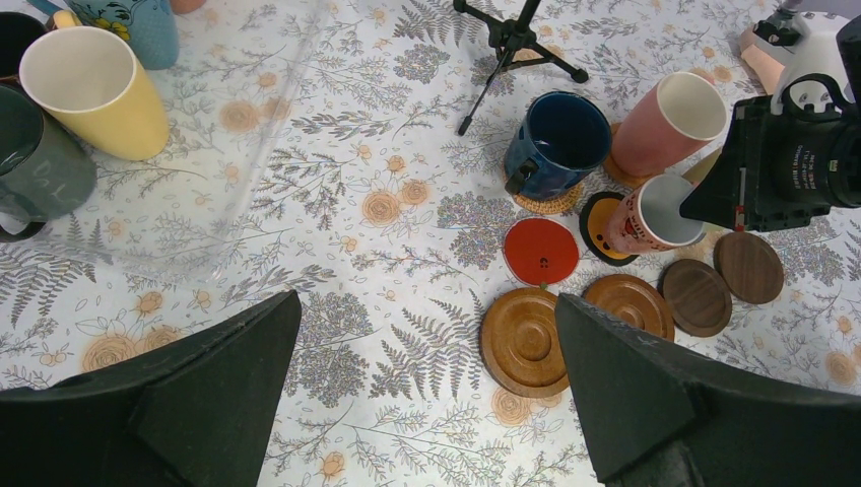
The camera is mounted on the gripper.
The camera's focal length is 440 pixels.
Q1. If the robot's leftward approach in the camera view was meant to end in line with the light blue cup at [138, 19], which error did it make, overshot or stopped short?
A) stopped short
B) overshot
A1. A) stopped short

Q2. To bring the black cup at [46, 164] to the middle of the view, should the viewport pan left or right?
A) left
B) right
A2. A) left

